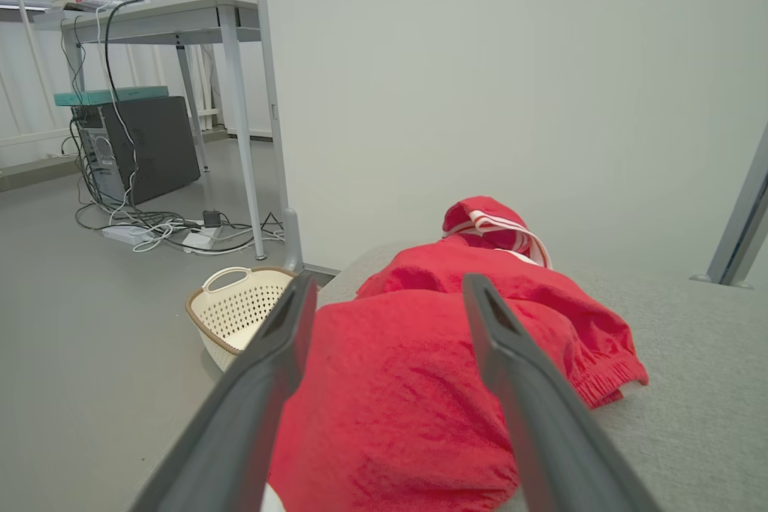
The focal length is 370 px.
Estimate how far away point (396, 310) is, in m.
0.197
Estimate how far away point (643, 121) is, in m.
0.639
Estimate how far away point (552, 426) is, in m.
0.061
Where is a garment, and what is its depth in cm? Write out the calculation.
Location: (427, 369)
Edges: (356, 296), (516, 488)
Size in the image = sqrt((516 - 356)^2 + (488 - 296)^2) = 250 px
Actual size ≈ 12.6 cm
Depth = focal length * actual size / size in the image = 370 * 12.6 / 250 = 18.6 cm
